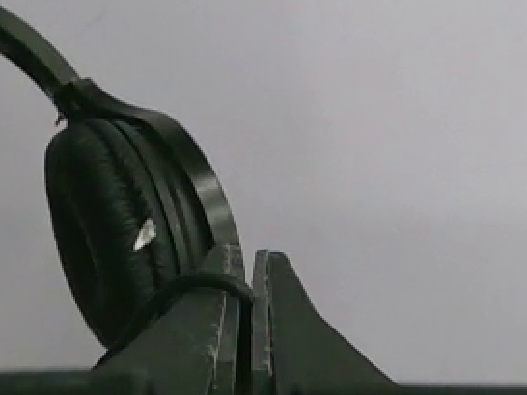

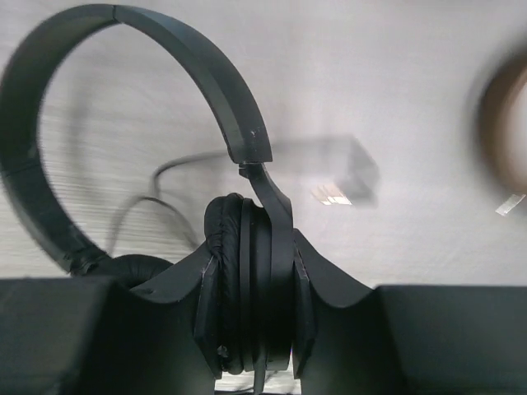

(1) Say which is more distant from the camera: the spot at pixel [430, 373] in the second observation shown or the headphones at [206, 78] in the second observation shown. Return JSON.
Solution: {"estimate": "headphones at [206, 78] in the second observation shown"}
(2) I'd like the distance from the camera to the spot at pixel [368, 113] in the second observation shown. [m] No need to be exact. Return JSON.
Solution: {"estimate_m": 0.26}
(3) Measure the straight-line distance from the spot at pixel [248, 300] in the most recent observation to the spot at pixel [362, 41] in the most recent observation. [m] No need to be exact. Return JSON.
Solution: {"estimate_m": 0.23}
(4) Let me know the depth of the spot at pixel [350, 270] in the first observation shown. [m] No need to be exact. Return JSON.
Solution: {"estimate_m": 0.64}
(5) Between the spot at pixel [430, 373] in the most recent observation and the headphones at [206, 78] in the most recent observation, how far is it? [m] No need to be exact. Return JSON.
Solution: {"estimate_m": 0.11}
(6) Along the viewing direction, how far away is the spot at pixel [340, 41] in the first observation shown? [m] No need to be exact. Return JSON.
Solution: {"estimate_m": 0.60}
